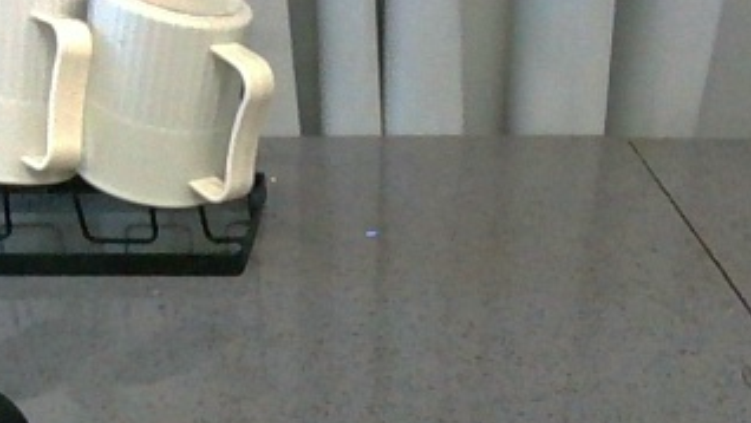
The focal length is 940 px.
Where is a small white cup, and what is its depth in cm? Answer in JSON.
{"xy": [180, 93], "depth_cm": 44.8}
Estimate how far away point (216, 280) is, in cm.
52.3
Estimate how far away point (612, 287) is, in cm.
50.7
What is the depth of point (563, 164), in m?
0.686
